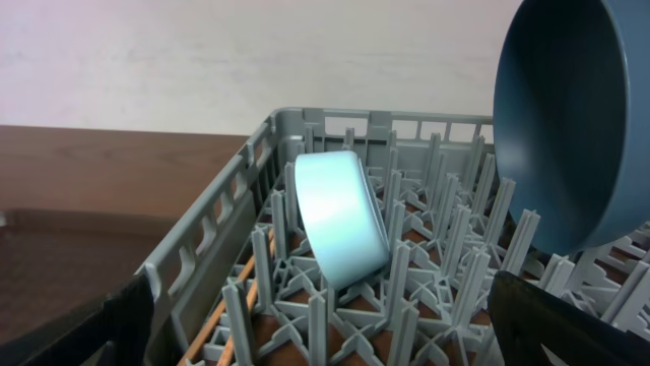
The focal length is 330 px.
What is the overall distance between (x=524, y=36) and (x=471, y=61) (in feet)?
0.850

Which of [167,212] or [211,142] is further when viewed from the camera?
[211,142]

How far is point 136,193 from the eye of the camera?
1.489 feet

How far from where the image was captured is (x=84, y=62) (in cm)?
61.6

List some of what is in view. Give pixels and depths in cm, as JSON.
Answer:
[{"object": "bowl", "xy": [340, 220], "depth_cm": 23.0}]

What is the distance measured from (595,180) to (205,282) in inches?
12.50

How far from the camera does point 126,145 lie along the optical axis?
592 millimetres

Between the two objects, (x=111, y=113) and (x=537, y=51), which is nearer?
(x=537, y=51)

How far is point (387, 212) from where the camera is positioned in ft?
1.280

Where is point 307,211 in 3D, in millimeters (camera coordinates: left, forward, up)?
(10, 230, -21)

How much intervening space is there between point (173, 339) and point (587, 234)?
11.21 inches

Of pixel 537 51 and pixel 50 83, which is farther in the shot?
pixel 50 83

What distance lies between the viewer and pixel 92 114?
26.21 inches

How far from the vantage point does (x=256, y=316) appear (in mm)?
280

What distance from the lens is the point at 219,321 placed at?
0.874 feet

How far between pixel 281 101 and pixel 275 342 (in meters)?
0.442

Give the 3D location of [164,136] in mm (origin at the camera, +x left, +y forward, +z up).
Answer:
(303, 631, 86)

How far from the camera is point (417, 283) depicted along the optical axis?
0.294 metres
